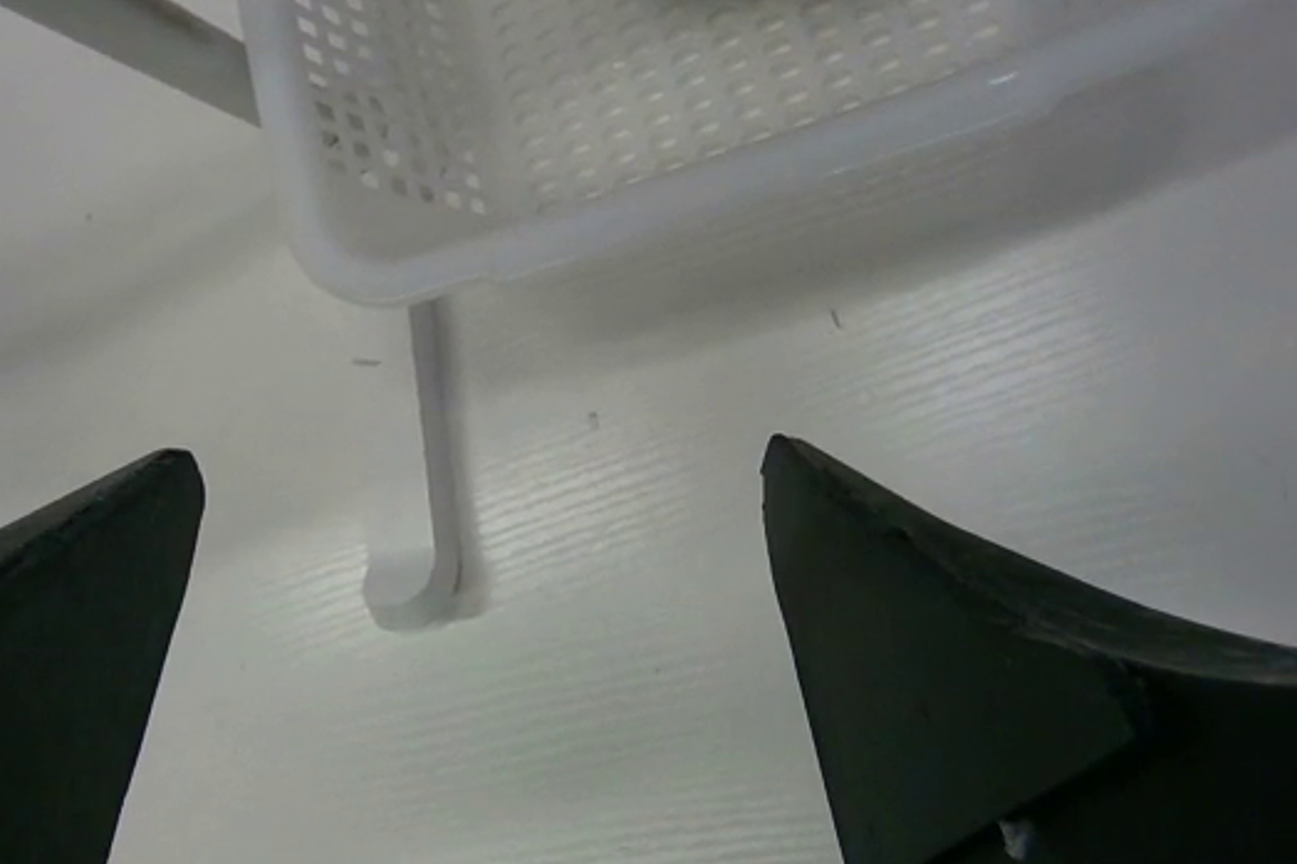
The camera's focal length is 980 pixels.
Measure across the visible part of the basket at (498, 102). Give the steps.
Real span ≈ 26.3 cm
Opposite edges: (243, 19), (1216, 19)
Span in the image = 1216 - 243 = 973 px
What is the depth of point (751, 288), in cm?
34.6
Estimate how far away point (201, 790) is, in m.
0.40
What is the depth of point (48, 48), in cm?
49.3
